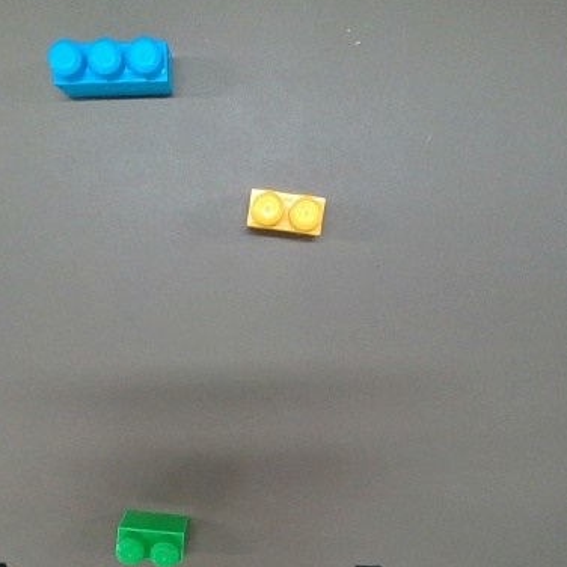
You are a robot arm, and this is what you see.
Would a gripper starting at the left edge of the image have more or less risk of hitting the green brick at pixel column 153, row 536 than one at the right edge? more
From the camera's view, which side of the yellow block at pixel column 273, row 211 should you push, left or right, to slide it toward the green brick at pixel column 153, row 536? right
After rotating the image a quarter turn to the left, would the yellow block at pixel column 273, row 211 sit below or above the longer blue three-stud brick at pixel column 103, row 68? above
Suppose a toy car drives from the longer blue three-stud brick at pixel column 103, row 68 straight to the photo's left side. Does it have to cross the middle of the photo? no
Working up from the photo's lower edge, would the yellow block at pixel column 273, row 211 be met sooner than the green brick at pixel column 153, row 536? no
